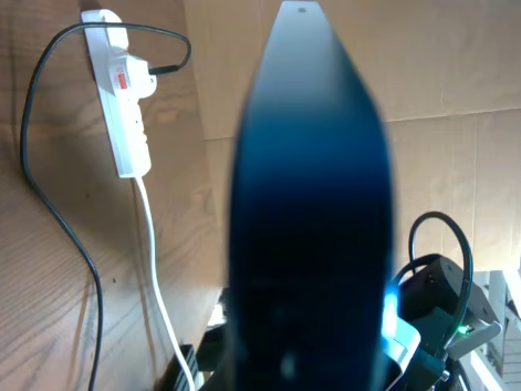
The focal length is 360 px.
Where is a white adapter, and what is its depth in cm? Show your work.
Position in the image: (126, 83)
Edges: (114, 28), (147, 171)
Apparent size = √((147 - 114)² + (171 - 28)²) = 147 px
True size ≈ 18.5 cm
Distance from the camera = focal length · true size / apparent size = 360 · 18.5 / 147 = 45.3 cm
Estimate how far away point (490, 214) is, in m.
0.884
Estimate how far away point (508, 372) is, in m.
3.557
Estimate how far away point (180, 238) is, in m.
0.683
